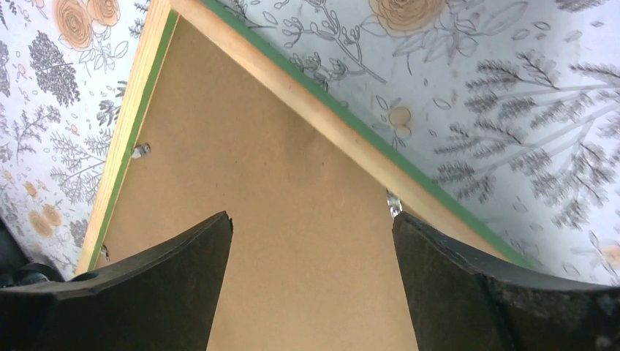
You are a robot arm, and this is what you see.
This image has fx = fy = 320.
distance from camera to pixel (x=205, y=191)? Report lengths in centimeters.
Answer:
25.4 cm
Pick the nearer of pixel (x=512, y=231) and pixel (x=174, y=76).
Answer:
pixel (x=512, y=231)
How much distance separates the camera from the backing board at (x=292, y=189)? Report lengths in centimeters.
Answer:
22.2 cm
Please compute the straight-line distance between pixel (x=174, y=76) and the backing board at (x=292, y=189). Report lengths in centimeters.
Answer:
11.7 cm
